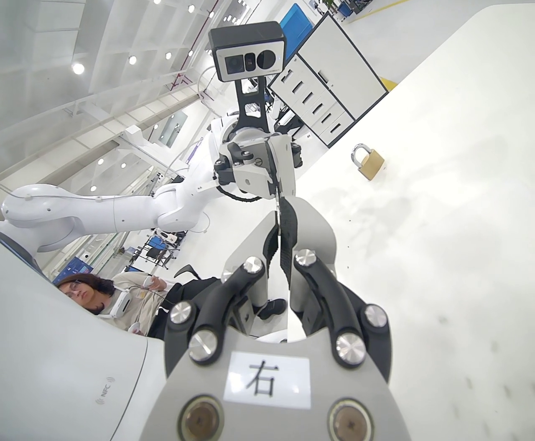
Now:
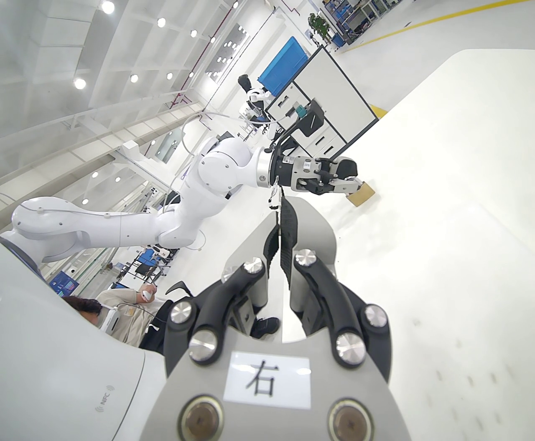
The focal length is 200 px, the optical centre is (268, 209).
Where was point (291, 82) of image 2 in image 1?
[295, 54]
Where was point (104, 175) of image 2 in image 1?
[110, 162]
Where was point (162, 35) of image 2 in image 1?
[159, 12]
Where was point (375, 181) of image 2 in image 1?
[391, 155]
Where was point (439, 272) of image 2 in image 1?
[470, 259]
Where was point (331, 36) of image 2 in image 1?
[337, 5]
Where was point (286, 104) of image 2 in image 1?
[290, 78]
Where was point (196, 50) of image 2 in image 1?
[195, 27]
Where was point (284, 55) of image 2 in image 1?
[286, 24]
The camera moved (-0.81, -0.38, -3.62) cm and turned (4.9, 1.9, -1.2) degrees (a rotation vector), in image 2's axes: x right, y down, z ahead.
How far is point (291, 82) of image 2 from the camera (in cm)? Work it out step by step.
Match in image 1: (295, 54)
Lens distortion: too large to triangulate
Depth ≈ 176.1 cm
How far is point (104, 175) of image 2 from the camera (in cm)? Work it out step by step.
Match in image 1: (110, 162)
Lens distortion: too large to triangulate
Depth ≈ 457.9 cm
